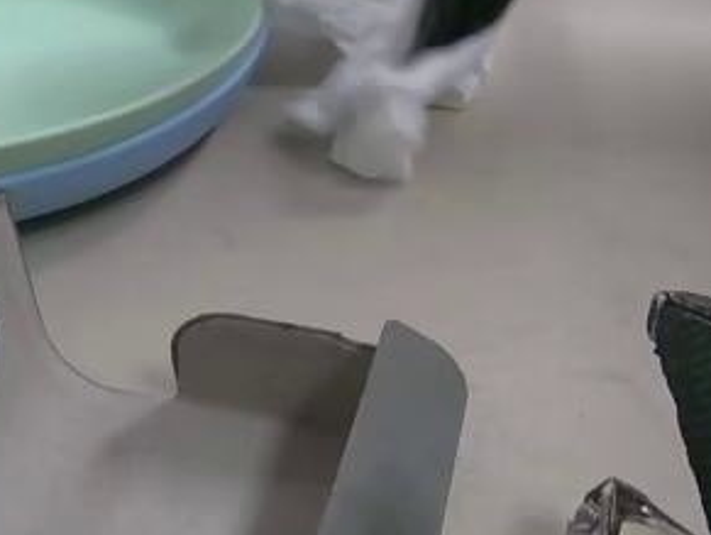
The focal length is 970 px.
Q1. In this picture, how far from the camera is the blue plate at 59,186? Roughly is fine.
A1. About 10 in from the camera.

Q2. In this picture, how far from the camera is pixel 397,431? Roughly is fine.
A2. About 6 in from the camera.

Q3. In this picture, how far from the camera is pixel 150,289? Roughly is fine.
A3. About 10 in from the camera.

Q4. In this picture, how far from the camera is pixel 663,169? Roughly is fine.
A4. About 12 in from the camera.

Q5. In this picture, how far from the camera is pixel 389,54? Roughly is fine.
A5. About 11 in from the camera.

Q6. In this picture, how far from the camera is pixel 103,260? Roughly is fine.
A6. About 10 in from the camera.

